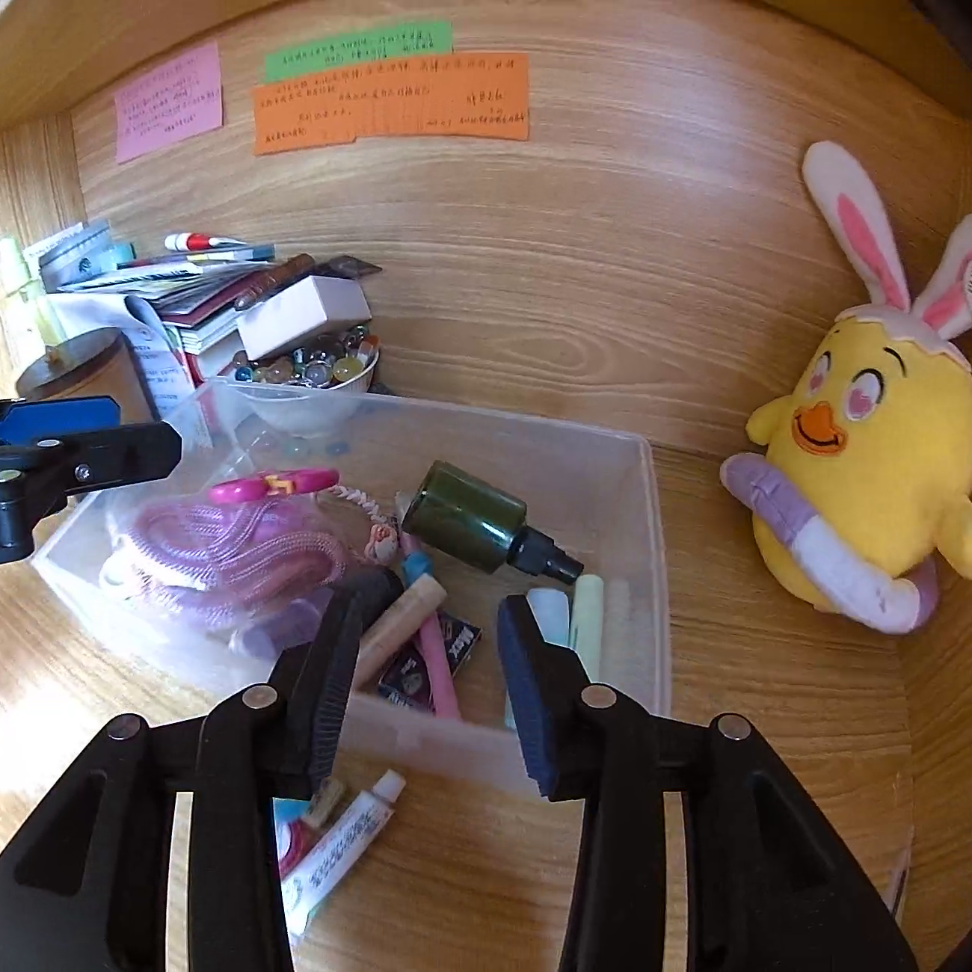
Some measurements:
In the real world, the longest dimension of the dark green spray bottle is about 9.3 centimetres.
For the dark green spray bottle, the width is 4.0 centimetres.
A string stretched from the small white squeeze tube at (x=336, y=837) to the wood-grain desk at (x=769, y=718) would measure 21.0 centimetres.
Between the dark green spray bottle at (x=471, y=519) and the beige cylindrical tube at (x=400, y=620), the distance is 5.9 centimetres.
